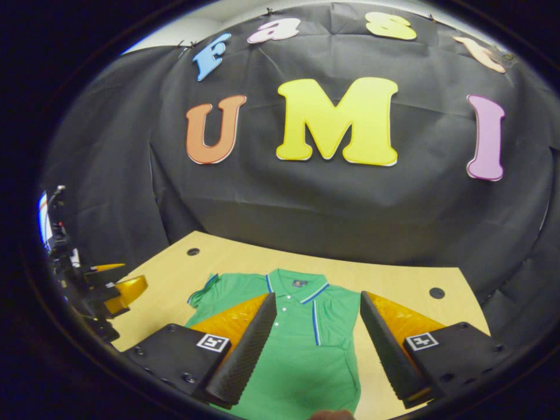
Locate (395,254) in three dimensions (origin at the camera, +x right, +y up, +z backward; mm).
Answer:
(371, -167, -504)

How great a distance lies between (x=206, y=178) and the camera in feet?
2.262

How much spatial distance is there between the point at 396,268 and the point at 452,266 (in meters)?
0.242

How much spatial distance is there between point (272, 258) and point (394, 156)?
1.741ft

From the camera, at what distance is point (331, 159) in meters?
0.492

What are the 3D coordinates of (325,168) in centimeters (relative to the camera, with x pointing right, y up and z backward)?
(12.5, 13.4, -50.7)

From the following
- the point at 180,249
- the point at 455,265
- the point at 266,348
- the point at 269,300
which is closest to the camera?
the point at 269,300

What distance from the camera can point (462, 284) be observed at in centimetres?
32.9

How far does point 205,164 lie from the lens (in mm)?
672

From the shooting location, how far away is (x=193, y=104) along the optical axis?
0.623m

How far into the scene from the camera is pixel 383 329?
73mm

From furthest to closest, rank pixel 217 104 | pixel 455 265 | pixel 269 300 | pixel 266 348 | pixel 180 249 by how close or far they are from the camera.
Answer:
1. pixel 180 249
2. pixel 217 104
3. pixel 455 265
4. pixel 266 348
5. pixel 269 300

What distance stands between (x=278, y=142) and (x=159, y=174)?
0.646m

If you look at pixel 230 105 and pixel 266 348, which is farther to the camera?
pixel 230 105

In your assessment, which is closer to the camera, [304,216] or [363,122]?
[363,122]

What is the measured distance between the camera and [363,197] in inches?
18.92

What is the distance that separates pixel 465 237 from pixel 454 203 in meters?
0.155

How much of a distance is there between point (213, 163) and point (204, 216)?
261 mm

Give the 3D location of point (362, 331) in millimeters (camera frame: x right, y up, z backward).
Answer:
(169, -312, -304)

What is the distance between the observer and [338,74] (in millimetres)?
397

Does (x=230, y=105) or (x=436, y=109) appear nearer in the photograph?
(x=436, y=109)

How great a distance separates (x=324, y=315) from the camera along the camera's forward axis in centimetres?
37.0

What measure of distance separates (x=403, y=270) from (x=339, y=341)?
35.8cm
